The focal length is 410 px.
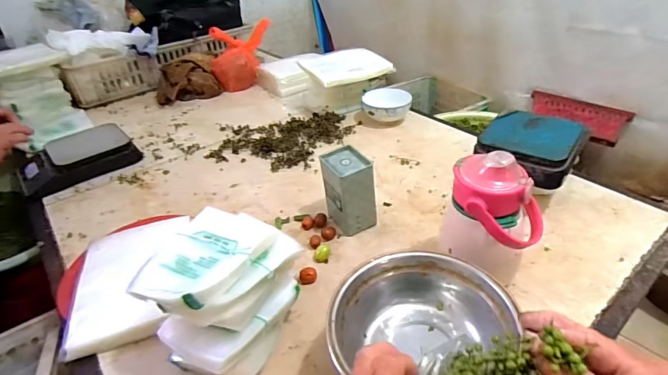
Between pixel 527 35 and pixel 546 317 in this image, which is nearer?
pixel 546 317

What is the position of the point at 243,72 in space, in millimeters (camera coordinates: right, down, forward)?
(-266, -344, 1212)

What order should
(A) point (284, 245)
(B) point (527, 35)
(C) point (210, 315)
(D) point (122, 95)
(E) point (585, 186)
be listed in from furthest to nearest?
1. (B) point (527, 35)
2. (D) point (122, 95)
3. (E) point (585, 186)
4. (A) point (284, 245)
5. (C) point (210, 315)

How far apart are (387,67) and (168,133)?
567 millimetres

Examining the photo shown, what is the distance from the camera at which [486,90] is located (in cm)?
155.0

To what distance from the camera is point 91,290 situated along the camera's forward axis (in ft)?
1.921

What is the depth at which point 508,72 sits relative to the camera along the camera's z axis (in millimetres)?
1474

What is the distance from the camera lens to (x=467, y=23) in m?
1.496

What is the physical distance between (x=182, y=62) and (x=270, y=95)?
0.283 meters

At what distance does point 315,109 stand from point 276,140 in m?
0.154

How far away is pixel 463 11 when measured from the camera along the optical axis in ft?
4.865

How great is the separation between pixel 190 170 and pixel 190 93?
409 mm

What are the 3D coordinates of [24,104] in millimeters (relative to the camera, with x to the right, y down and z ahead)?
(-812, -223, 1106)

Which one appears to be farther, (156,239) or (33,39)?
(33,39)

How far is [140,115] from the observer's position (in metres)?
1.144

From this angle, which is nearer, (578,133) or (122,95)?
(578,133)

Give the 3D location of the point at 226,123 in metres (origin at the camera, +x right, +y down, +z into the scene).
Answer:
(-0.272, -0.164, 1.045)

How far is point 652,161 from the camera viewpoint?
1.264m

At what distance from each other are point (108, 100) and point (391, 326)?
1108 mm

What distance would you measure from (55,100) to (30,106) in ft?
0.202

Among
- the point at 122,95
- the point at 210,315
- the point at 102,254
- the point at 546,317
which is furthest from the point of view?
the point at 122,95

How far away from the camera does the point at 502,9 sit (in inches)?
54.69

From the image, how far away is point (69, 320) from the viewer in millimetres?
554
